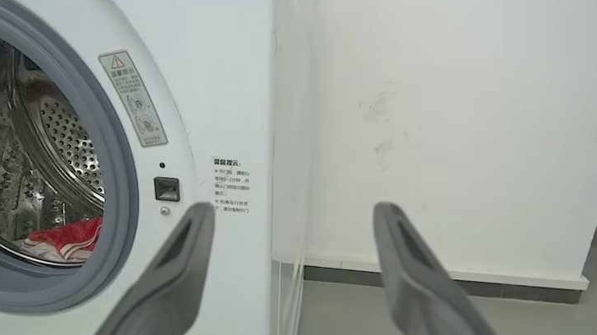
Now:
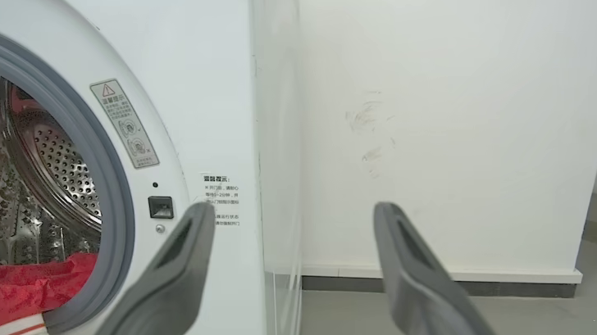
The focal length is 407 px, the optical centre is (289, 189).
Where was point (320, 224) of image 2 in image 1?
[325, 214]
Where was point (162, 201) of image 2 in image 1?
[169, 182]
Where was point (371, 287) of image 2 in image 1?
[372, 282]
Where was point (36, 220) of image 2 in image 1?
[38, 194]
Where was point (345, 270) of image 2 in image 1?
[348, 263]
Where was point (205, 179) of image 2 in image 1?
[215, 162]
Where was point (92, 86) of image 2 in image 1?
[101, 57]
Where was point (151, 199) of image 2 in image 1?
[157, 180]
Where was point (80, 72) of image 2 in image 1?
[90, 42]
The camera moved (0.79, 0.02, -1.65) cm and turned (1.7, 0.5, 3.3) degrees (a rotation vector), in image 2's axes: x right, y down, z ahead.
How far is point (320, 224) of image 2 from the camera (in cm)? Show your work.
Same point in image 1: (325, 214)
Lens distortion: small
With the camera's turn undone = (325, 214) rotated by (-1.7, -0.5, -3.3) degrees = (323, 224)
Disparity in x = 323 − 320 = 3 px, too small to triangulate
Estimated depth ≈ 103.1 cm
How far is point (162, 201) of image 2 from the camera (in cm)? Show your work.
Same point in image 1: (169, 182)
Lens distortion: small
With the camera's turn undone = (169, 182) rotated by (-1.7, -0.5, -3.3) degrees = (165, 201)
Disparity in x = 165 − 162 = 3 px, too small to triangulate
Estimated depth ≈ 38.0 cm
